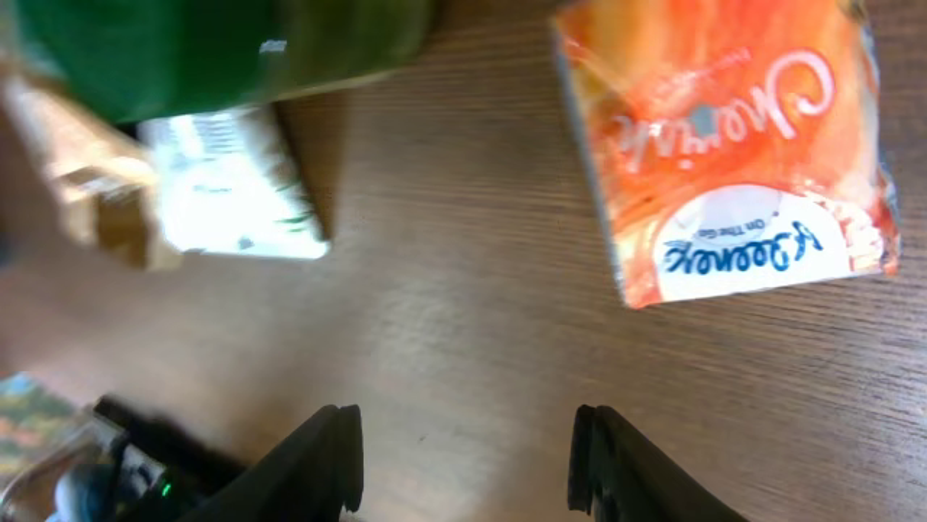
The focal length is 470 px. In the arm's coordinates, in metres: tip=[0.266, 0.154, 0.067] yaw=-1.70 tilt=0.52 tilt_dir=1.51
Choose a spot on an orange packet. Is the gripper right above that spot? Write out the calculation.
Orange packet: pixel (722, 86)
Spot straight below the gripper: (578, 275)
Error right in the picture ≈ 0.030 m
Error up in the picture ≈ 0.063 m
Picture right, in the arm's axes = (cos(yaw), sin(yaw)) = (cos(-1.70), sin(-1.70)) = (-0.129, -0.992)
Picture up, in the arm's axes = (-sin(yaw), cos(yaw)) = (0.992, -0.129)
Move = error right * picture right + error up * picture up = 0.030 * (-0.129, -0.992) + 0.063 * (0.992, -0.129) = (0.059, -0.038) m
New position = tip + move = (0.266, 0.154) + (0.059, -0.038) = (0.325, 0.116) m
Distance to move = sqrt(0.059^2 + (-0.038)^2) = 0.070 m
Lined up (within 0.02 m)? 0.070 >= 0.02, so no
